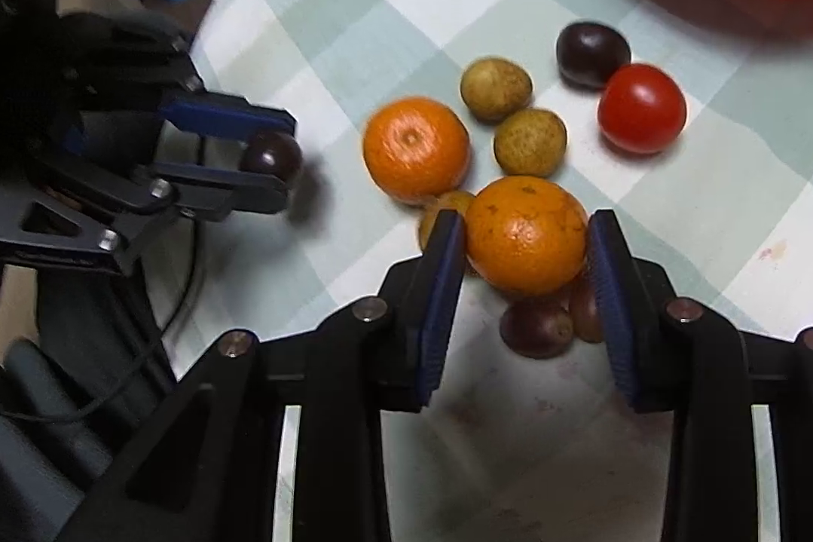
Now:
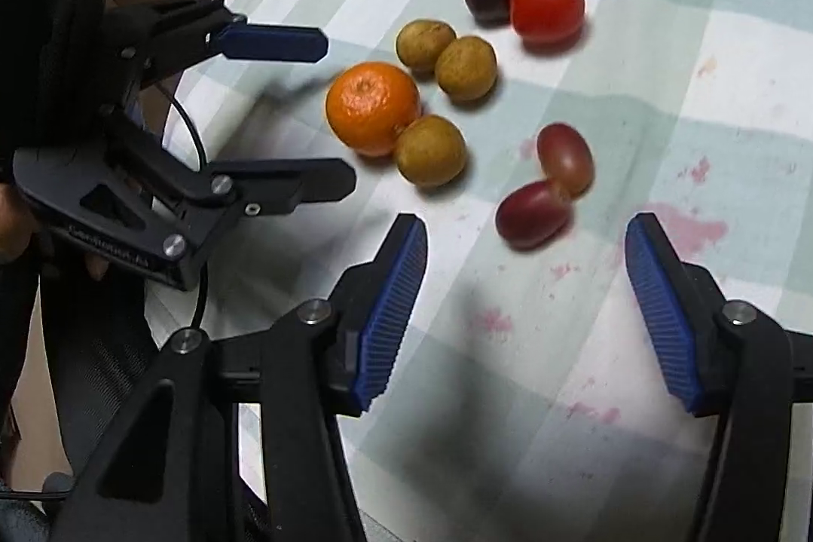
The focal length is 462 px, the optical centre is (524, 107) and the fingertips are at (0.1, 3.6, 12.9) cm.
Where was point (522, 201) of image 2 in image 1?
[533, 321]
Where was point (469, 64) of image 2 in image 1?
[534, 155]
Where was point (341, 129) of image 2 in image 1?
[374, 169]
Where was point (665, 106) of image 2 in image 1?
[713, 278]
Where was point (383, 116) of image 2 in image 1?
[423, 179]
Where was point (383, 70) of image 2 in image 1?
[438, 118]
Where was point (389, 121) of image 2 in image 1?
[427, 185]
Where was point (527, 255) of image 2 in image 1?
[527, 361]
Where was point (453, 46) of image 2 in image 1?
[523, 119]
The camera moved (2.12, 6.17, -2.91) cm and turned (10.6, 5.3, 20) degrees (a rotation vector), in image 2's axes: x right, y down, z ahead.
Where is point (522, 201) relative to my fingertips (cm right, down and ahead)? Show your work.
Match in image 1: (533, 321)
Lens distortion: too large to triangulate
Estimated depth ~ 14.6 cm
Right of the camera = (x - centre x) * depth / focal length = (522 - 524) * 14.6 / 462 = -0.1 cm
Down from the camera = (y - centre y) * depth / focal length = (201 - 107) * 14.6 / 462 = 3.0 cm
Offset = (right, down, depth) - fingertips = (-0.1, 3.0, 14.6) - (0.1, 3.6, 12.9) = (-0.2, -0.6, 1.7) cm
If I closed now, would that point be between the fingertips? no
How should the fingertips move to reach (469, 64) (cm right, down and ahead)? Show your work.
Match in image 1: (534, 155)
Lens distortion: small
Corrected for the turn = (534, 155) rotated by (-10.6, -5.3, -20) degrees = (523, 243)
Parallax in y = 243 - 64 = 179 px
Pixels from centre = 243 - 107 = 136 px
Depth = (focal length * move down - pixels from centre * move ahead) / parallax = (462 * 6.17 - 136 * (-2.91)) / 179 = (2850.54 - (-395.76)) / 179 = 3246.3 / 179 = 18.1 cm
Right of the camera = (x - centre x) * depth / focal length = (469 - 524) * 18.1 / 462 = -2.2 cm
Down from the camera = (y - centre y) * depth / focal length = (64 - 107) * 18.1 / 462 = -1.7 cm
Offset = (right, down, depth) - fingertips = (-2.2, -1.7, 18.1) - (0.1, 3.6, 12.9) = (-2.3, -5.3, 5.2) cm
If I closed now, would that point be between the fingertips? no
